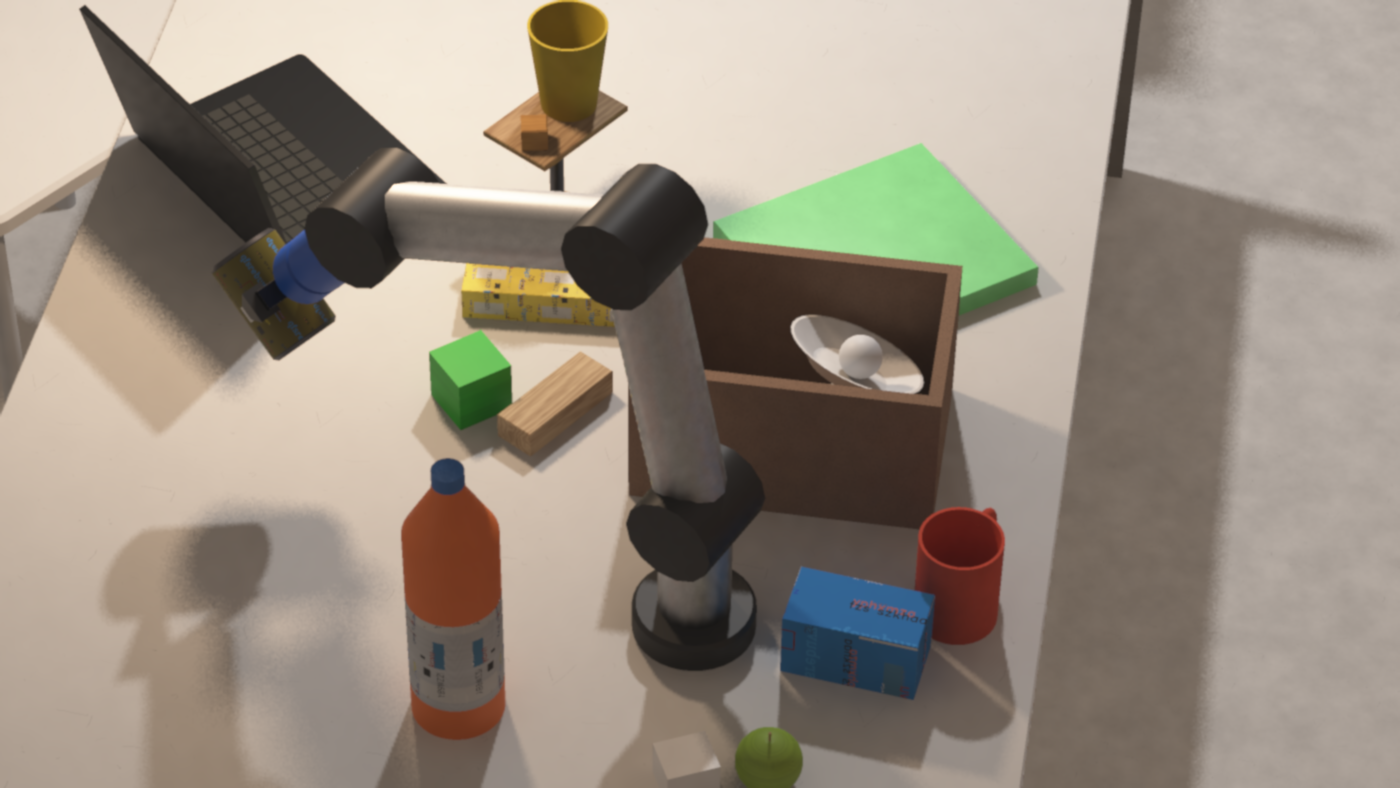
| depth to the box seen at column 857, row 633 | 11.7 feet |
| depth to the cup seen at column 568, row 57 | 12.8 feet |
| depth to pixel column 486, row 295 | 12.9 feet |
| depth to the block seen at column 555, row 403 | 12.5 feet |
